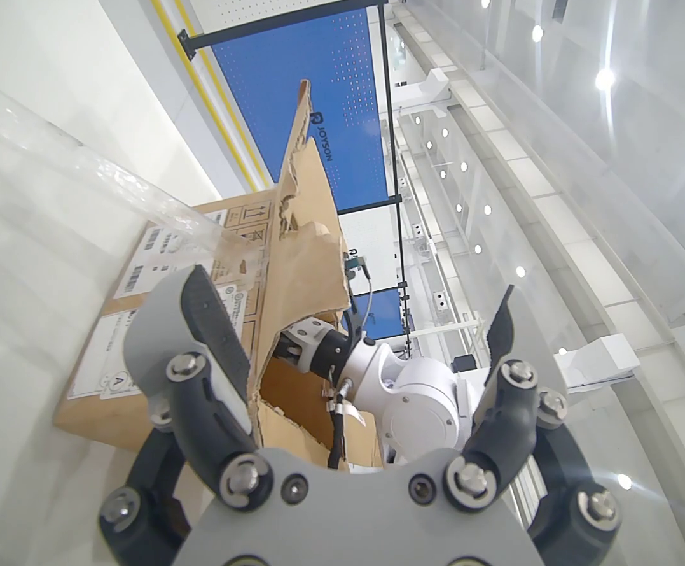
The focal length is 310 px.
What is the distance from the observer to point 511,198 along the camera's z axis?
6177 mm

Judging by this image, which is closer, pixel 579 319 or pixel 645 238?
pixel 645 238

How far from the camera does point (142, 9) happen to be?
1.350 metres

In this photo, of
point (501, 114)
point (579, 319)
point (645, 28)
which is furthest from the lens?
point (501, 114)

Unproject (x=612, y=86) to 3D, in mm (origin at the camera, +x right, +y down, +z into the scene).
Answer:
(4213, -3073, 4144)

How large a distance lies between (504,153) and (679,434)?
544.0 centimetres

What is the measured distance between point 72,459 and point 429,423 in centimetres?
31.1

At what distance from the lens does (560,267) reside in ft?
17.250

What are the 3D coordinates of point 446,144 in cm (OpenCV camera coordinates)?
(269.7, -360.4, 764.9)

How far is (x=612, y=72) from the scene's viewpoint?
409.4 cm

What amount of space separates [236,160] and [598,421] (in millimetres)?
6391

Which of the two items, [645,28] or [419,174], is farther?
[419,174]

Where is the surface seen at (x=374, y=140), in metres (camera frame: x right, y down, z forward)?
(0.252, -1.109, 2.313)

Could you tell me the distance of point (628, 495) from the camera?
391.2cm

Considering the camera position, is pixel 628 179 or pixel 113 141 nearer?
pixel 113 141

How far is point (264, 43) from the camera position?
173.5 centimetres

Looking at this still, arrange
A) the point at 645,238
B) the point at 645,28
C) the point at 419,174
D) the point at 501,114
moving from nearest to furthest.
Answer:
the point at 645,28 < the point at 645,238 < the point at 501,114 < the point at 419,174

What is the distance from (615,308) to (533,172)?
115.55 inches

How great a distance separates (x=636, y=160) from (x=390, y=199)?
430.7cm

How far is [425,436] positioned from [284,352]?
18.2 cm

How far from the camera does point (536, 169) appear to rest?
18.673 feet

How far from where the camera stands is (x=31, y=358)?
222 millimetres

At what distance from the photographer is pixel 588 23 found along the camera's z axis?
424.5 centimetres
